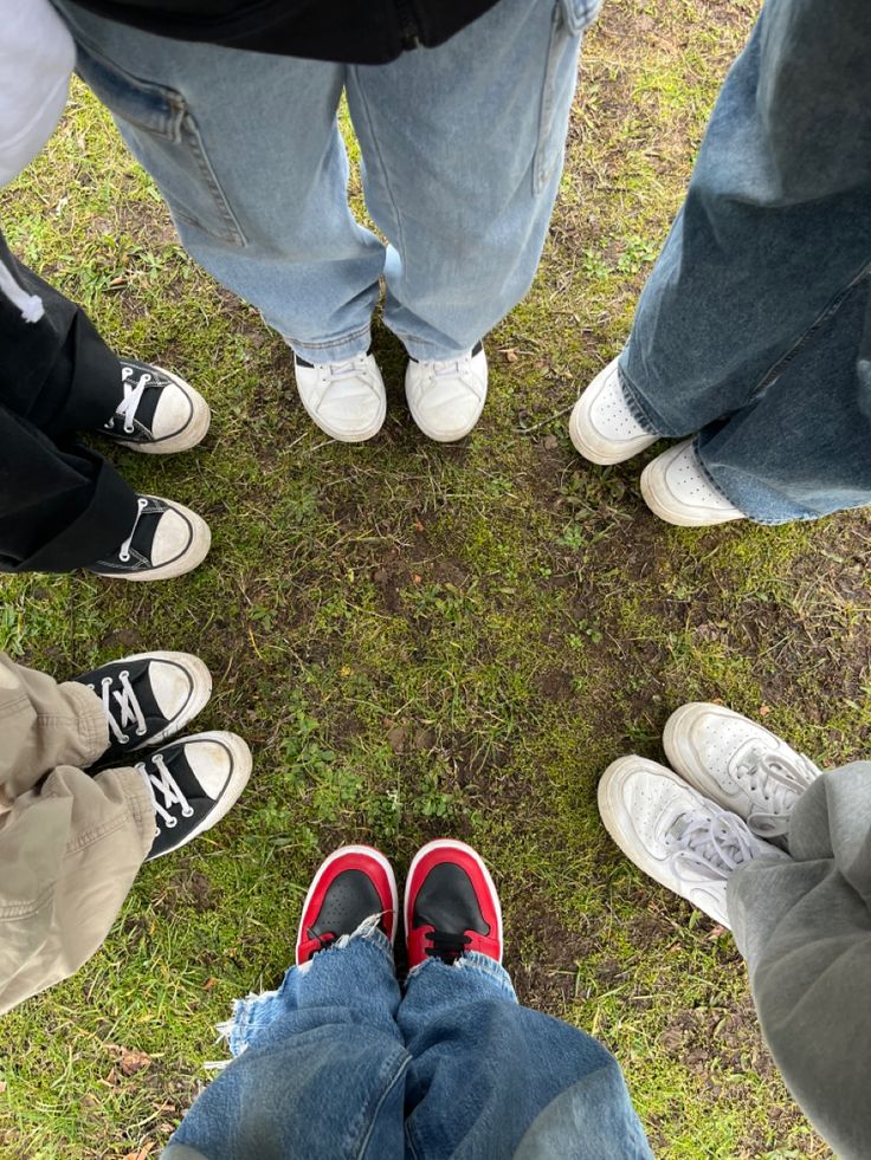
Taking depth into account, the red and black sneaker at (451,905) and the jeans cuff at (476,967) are 6.7 cm apart.
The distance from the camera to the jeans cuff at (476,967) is 80.5 cm.
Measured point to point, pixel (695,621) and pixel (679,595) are 3.5 cm apart.
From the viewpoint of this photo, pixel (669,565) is 92.6 cm away.
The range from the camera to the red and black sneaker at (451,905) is 84.7 cm.
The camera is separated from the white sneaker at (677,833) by 85.1 cm.
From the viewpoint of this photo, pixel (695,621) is 92.2 cm away.
